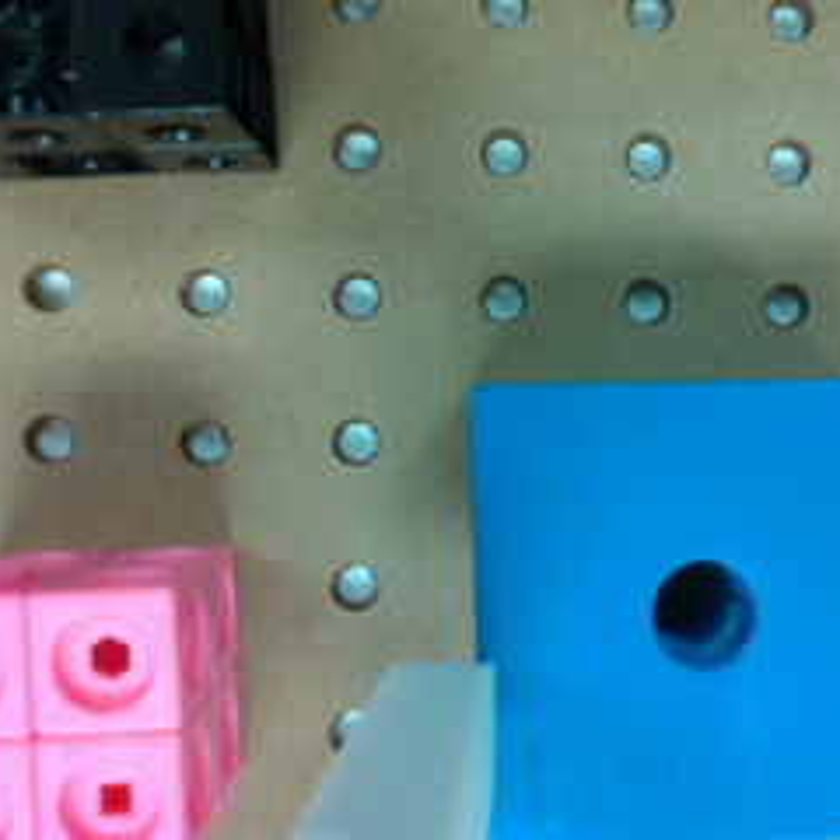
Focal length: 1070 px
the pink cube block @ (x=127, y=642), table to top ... 3.9 centimeters
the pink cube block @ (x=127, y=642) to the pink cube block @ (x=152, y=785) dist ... 2.0 centimeters
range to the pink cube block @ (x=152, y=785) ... 14.8 centimeters
